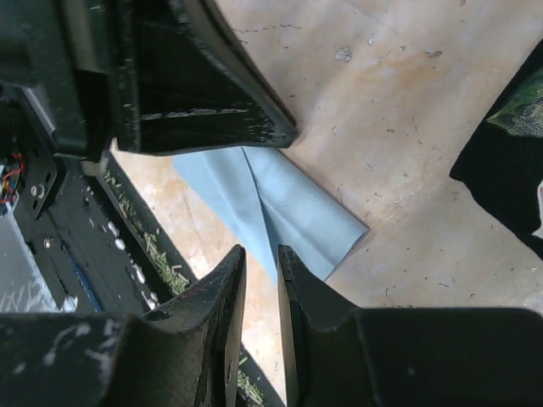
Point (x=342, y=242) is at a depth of 6.7 inches.
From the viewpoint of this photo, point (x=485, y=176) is 4.9 inches away.
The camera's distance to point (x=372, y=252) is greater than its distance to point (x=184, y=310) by 3.4 inches.
